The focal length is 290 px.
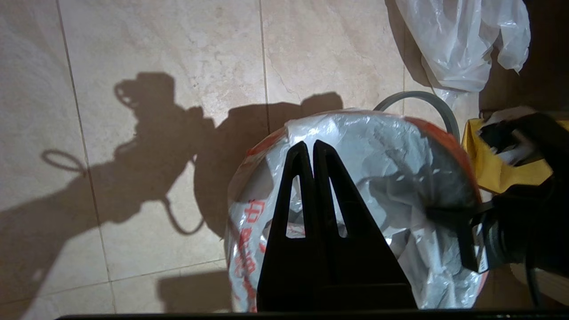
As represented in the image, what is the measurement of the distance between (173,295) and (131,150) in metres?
0.282

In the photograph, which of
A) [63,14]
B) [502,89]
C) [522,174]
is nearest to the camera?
[63,14]

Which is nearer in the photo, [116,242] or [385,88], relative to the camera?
[116,242]

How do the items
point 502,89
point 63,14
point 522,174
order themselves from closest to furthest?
point 63,14 < point 522,174 < point 502,89

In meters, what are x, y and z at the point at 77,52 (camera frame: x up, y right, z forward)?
(0.174, -0.323, 0.450)

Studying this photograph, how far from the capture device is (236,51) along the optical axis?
1.686 ft

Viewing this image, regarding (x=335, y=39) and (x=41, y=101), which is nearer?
(x=41, y=101)

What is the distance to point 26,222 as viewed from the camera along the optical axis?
0.461 meters

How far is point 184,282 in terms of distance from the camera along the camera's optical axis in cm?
54.5

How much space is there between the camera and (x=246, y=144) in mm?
540

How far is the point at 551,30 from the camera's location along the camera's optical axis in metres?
0.662

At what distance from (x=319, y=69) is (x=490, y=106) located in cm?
41.4

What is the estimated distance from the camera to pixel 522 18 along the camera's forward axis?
453 mm

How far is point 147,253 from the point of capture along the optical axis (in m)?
0.519

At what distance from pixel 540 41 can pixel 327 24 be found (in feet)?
1.700

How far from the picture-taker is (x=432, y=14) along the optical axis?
18.78 inches

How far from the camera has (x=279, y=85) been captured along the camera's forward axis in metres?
0.545

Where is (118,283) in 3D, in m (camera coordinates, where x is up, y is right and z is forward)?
(-0.215, -0.294, 0.512)

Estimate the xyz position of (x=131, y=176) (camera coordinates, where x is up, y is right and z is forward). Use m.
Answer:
(-0.023, -0.261, 0.495)

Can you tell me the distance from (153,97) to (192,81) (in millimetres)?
71

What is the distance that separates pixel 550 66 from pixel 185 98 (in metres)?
0.826

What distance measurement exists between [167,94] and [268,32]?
209 millimetres

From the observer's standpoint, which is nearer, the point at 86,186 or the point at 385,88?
the point at 86,186
